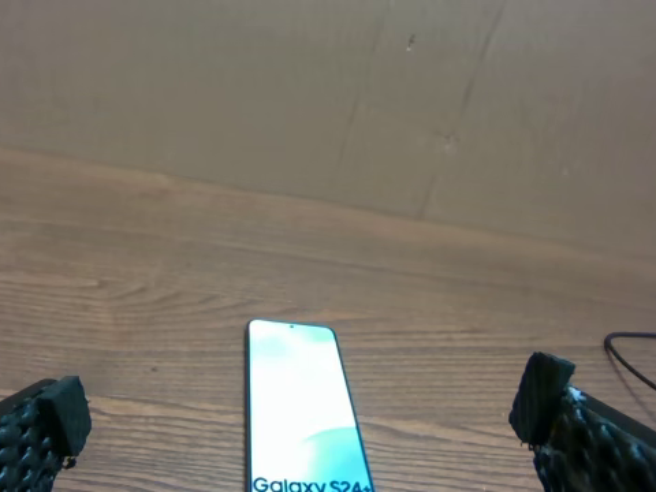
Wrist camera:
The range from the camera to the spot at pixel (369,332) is four hundred two millimetres.
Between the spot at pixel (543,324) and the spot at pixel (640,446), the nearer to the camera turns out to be the spot at pixel (640,446).
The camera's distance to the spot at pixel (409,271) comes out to five hundred twenty millimetres.
